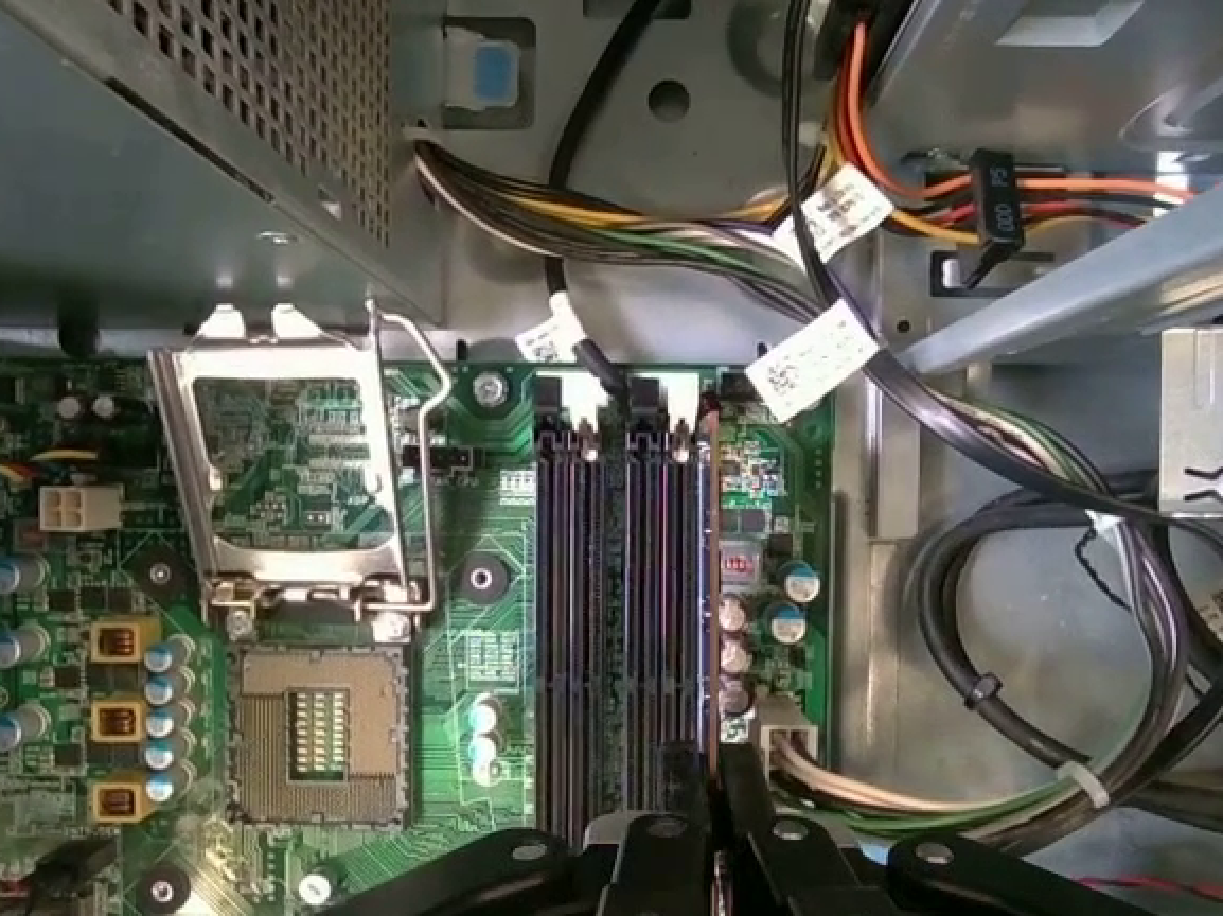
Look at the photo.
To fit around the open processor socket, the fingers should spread 1.6 inches.
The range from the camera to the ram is 7.3 inches.
